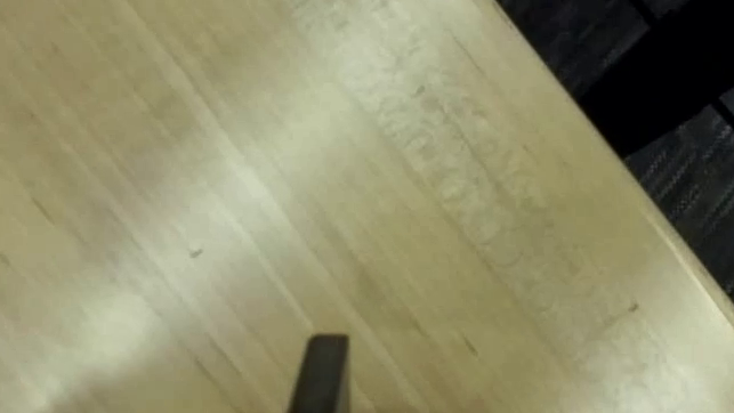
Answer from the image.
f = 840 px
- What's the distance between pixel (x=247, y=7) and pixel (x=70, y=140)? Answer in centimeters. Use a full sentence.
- Going straight from pixel (x=247, y=7) to pixel (x=70, y=140) covers 5.9 cm.
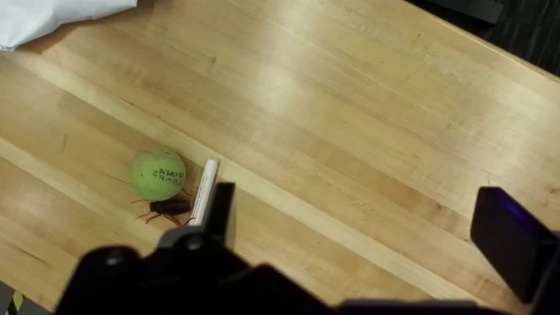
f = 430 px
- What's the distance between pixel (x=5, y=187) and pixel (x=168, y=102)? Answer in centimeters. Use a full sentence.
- Going straight from pixel (x=5, y=187) to pixel (x=168, y=102) covers 27.5 cm.
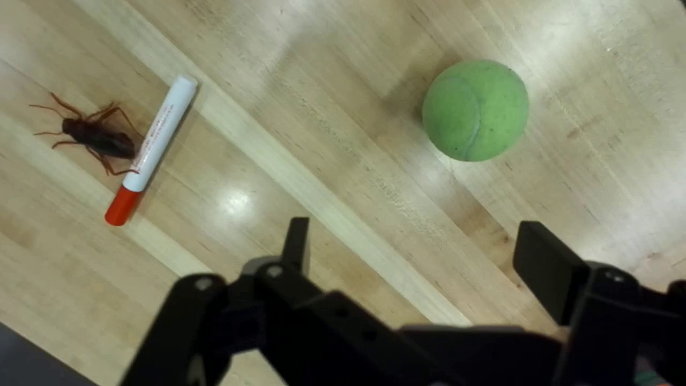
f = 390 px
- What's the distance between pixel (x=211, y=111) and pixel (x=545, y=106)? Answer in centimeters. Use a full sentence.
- Going straight from pixel (x=211, y=111) to pixel (x=545, y=106) covers 24.3 cm.
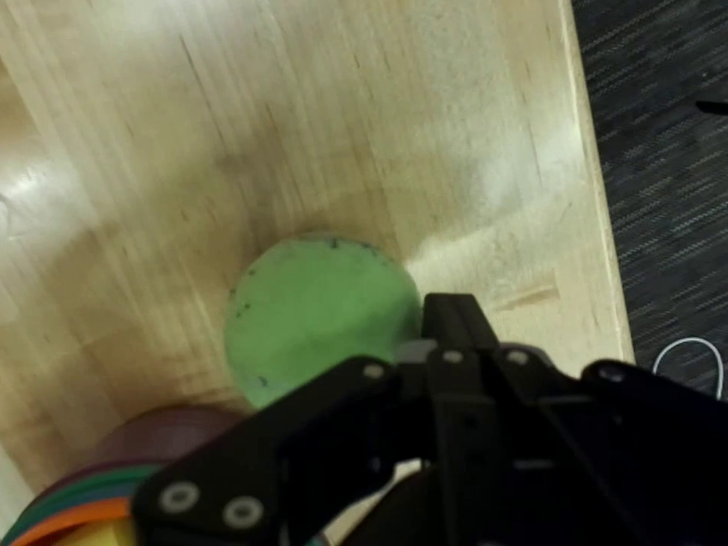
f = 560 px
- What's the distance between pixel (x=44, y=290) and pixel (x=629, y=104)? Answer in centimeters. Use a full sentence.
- Going straight from pixel (x=44, y=290) to pixel (x=629, y=104) covers 124.5 cm.
